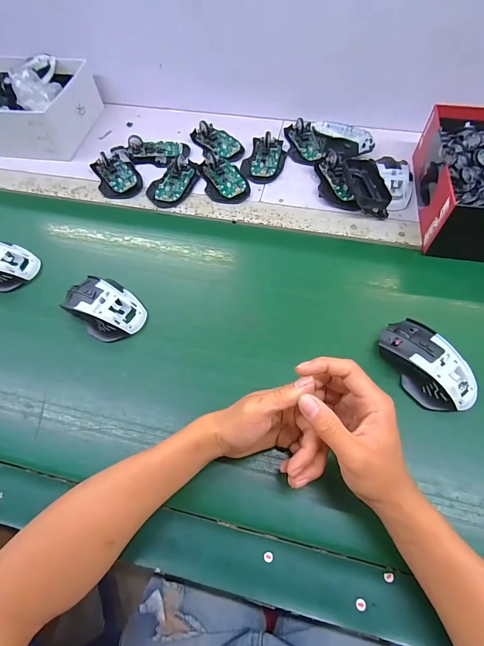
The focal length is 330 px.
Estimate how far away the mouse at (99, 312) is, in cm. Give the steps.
Edge pixels: (79, 283), (133, 335)
Physical size ≈ 9.8 cm
Size in pixels = sqrt((133 - 79)^2 + (335 - 283)^2) = 75 px
Distance from the camera = focal length * physical size / size in pixels = 330 * 9.8 / 75 = 43.1 cm
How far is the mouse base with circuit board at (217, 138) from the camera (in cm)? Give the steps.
Edge pixels: (193, 130), (242, 156)
Physical size ≈ 10.4 cm
Size in pixels = sqrt((242 - 193)^2 + (156 - 130)^2) = 55 px
Distance from the camera = focal length * physical size / size in pixels = 330 * 10.4 / 55 = 62.4 cm
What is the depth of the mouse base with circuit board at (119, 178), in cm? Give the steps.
Edge pixels: (90, 165), (142, 187)
Physical size ≈ 10.1 cm
Size in pixels = sqrt((142 - 90)^2 + (187 - 165)^2) = 56 px
Distance from the camera = focal length * physical size / size in pixels = 330 * 10.1 / 56 = 59.5 cm
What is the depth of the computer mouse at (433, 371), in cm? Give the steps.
Edge pixels: (389, 323), (467, 410)
Physical size ≈ 13.3 cm
Size in pixels = sqrt((467 - 389)^2 + (410 - 323)^2) = 117 px
Distance from the camera = focal length * physical size / size in pixels = 330 * 13.3 / 117 = 37.5 cm
